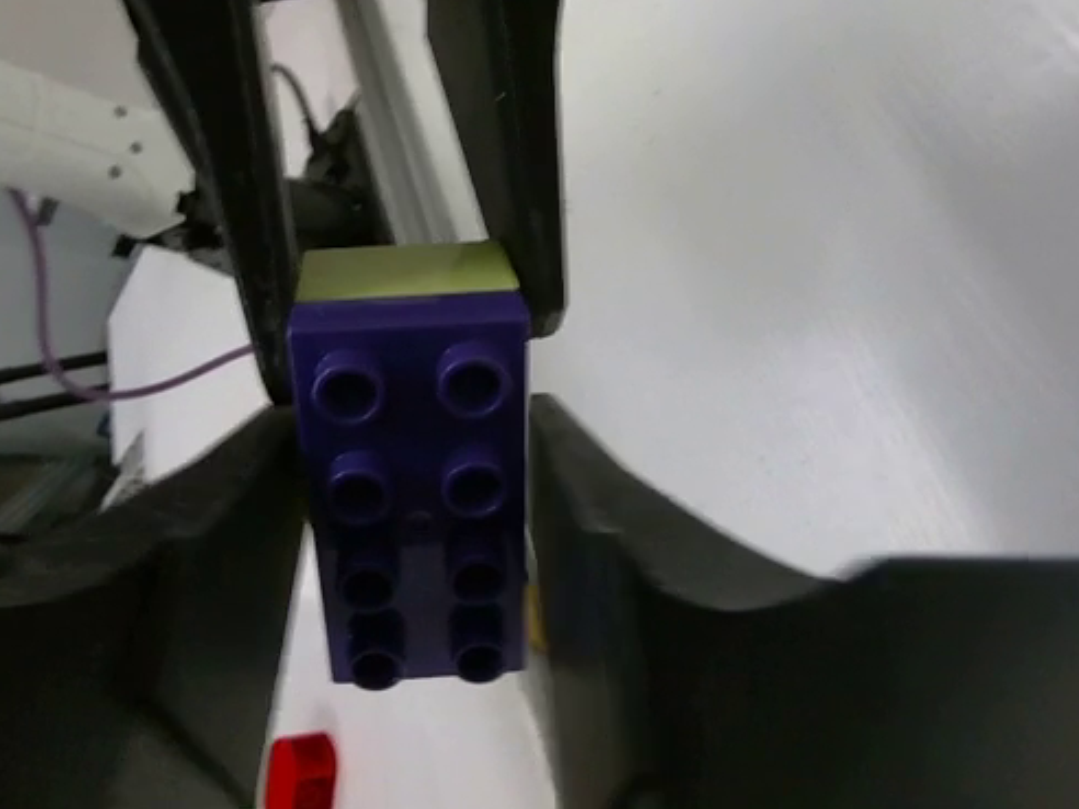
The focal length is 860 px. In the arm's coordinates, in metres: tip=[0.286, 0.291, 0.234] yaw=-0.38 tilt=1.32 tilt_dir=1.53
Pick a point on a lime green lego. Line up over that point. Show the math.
Lime green lego: pixel (360, 272)
Spot straight below the gripper: (967, 474)
Offset right in the picture: about 0.019 m (as if seen from straight overhead; perspective puts the point's pixel left of the landing spot)
Offset up in the picture: about 0.015 m
Picture right, in the arm's axes = (cos(yaw), sin(yaw)) = (cos(-0.38), sin(-0.38)) = (0.929, -0.371)
Picture up, in the arm's axes = (-sin(yaw), cos(yaw)) = (0.371, 0.929)
Move = offset right * picture right + offset up * picture up = 0.019 * (0.929, -0.371) + 0.015 * (0.371, 0.929) = (0.023, 0.007) m
Target = tip + move = (0.286, 0.291) + (0.023, 0.007) = (0.309, 0.298) m
Distance to move = sqrt(0.023^2 + 0.007^2) = 0.024 m
Lined up already (within 0.02 m)? 0.024 >= 0.02, so no
